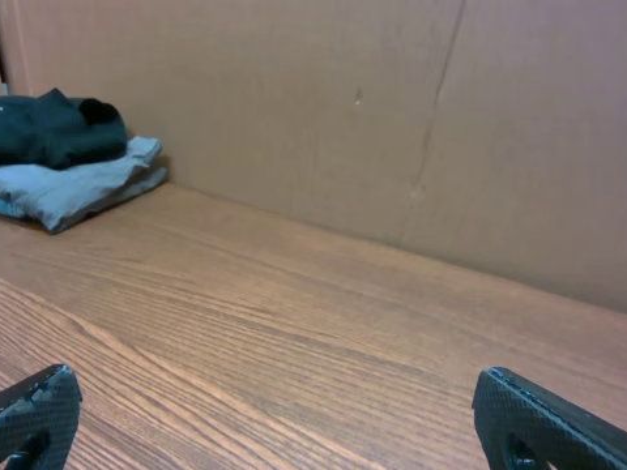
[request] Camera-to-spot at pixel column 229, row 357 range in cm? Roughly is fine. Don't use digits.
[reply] thirty-eight centimetres
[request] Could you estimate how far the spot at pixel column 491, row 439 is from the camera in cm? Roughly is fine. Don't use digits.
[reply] nine centimetres
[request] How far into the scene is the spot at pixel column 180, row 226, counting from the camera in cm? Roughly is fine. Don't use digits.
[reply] sixty-one centimetres
